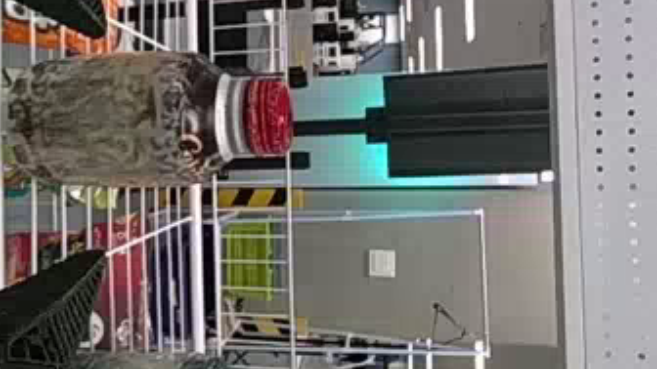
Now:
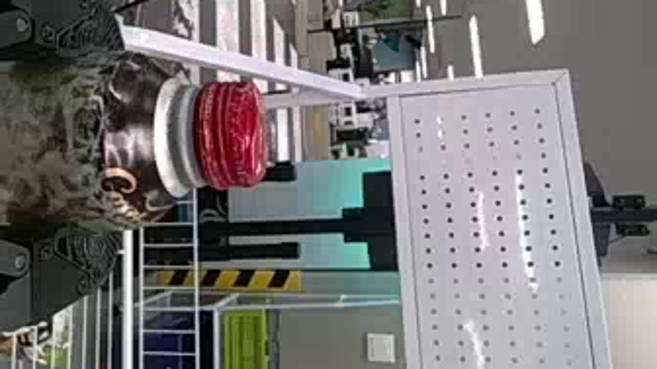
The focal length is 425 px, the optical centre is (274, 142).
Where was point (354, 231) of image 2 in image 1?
[377, 132]
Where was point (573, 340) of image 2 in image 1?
out of view
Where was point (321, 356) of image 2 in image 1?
[321, 272]
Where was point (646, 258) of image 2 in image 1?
hidden
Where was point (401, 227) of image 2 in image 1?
[561, 13]
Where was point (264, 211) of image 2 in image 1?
hidden
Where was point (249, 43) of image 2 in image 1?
out of view
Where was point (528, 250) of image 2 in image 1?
out of view
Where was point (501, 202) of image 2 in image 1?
out of view
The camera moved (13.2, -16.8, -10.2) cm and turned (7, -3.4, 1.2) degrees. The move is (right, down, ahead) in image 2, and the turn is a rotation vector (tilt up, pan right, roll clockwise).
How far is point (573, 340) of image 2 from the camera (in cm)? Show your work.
Match in image 1: out of view, so can't triangulate
Depth by eye ≈ 41.2 cm
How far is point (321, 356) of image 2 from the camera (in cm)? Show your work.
Match in image 1: (321, 272)
Lens distortion: small
Without the rotation = (321, 272) rotated by (-7, 3.4, -1.2) degrees = (353, 331)
Disparity in x = 353 - 321 = 32 px
Pixels from centre = 353 - 274 = 79 px
Depth = (focal length · move right - pixels from centre · move ahead) / disparity = (425 · 13.2 - 79 · (-10.2)) / 32 = (5610 - (-805.8)) / 32 = 6415.8 / 32 = 200.5 cm
